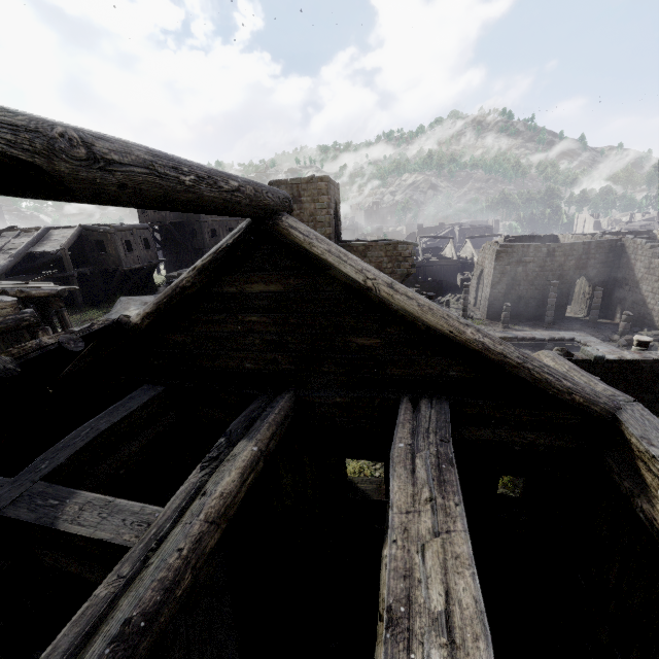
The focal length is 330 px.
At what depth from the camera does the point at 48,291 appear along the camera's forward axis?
1382 centimetres

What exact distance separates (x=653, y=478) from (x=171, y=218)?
37.1m

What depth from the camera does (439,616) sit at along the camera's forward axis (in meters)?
2.09

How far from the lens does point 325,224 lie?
23.1 m

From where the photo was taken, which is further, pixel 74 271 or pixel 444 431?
pixel 74 271

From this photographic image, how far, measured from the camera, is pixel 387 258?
24.2 meters

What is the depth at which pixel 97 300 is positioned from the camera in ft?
83.7

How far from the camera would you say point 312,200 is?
74.4 feet

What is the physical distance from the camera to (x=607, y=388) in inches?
177

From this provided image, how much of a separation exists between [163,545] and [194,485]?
60cm

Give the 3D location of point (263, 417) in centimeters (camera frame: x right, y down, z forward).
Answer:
(-87, 115, 431)

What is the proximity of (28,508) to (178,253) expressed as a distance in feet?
121

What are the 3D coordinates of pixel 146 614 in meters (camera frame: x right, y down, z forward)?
(-1.26, 1.96, 2.27)

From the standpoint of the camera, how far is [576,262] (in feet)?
95.0

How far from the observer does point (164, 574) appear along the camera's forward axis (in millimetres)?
2488

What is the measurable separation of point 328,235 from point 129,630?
74.9 ft

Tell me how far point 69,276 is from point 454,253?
4314 centimetres

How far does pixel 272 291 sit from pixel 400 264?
68.3 ft

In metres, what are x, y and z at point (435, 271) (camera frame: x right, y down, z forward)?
(14.67, -8.09, 45.81)

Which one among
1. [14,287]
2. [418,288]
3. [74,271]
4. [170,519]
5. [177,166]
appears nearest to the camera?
[177,166]

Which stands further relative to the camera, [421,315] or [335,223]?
[335,223]

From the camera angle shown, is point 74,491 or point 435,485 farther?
point 74,491

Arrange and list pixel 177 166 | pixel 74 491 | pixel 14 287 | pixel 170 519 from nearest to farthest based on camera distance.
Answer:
pixel 177 166 < pixel 170 519 < pixel 74 491 < pixel 14 287
